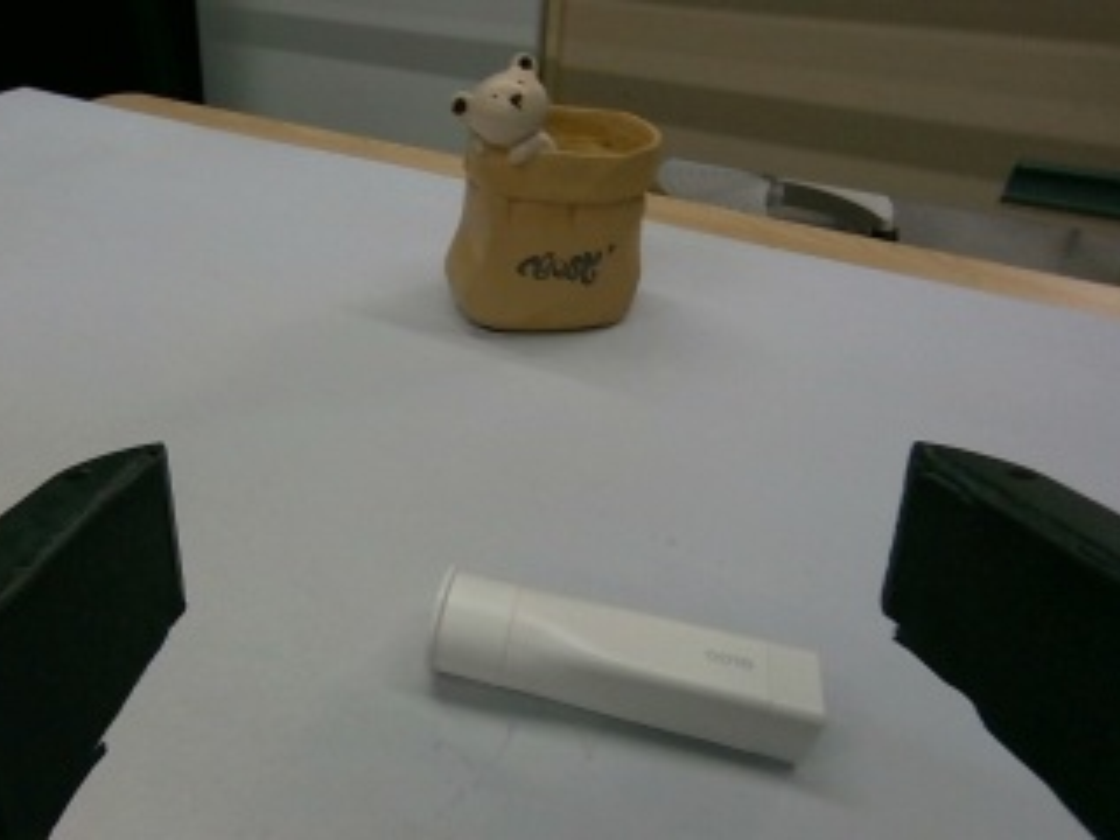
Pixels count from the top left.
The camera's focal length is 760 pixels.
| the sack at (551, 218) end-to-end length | 100 mm. |
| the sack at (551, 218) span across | 71 mm. |
